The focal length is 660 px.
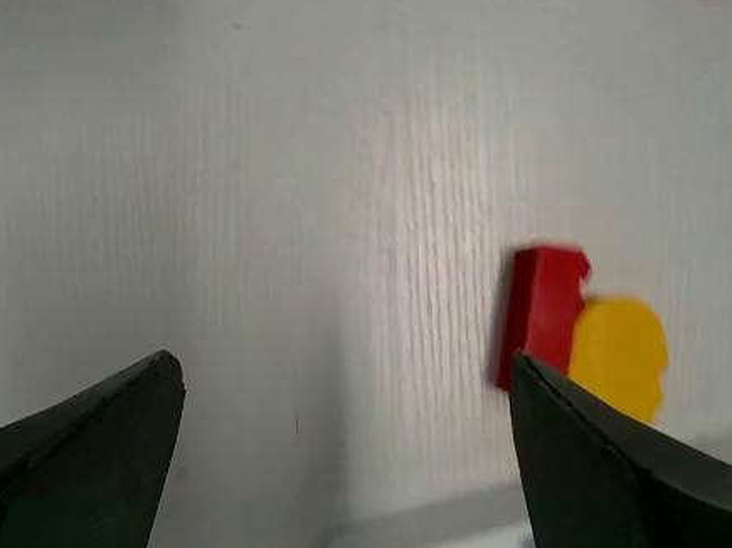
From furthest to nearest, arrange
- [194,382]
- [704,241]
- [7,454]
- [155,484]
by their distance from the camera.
[704,241]
[194,382]
[155,484]
[7,454]

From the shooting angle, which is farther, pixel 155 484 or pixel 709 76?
pixel 709 76

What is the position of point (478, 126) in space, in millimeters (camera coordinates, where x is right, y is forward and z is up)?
(50, 296, 65)

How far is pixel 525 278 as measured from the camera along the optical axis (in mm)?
274

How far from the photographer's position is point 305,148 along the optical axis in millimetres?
289

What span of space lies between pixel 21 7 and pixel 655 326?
29.8 centimetres

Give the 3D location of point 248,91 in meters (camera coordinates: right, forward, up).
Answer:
(-0.051, 0.289, 0.079)

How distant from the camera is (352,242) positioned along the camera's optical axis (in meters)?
0.29

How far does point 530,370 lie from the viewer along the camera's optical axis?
13.6 centimetres

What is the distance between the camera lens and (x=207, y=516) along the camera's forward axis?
0.28 m

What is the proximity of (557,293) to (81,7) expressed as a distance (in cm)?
23.4

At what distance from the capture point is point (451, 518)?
285 mm

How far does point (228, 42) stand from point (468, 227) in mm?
132

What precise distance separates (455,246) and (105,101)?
0.16 metres

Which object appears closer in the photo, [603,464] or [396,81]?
[603,464]

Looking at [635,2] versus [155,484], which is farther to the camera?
[635,2]

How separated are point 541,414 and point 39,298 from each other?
0.755 feet

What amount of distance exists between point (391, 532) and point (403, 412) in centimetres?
5.2

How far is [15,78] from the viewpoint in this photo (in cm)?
28.1

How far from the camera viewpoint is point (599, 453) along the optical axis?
0.09 m

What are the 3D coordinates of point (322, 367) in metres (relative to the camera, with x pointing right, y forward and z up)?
(-0.019, 0.286, -0.041)

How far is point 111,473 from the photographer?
4.36 inches

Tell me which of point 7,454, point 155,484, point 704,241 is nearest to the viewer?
point 7,454
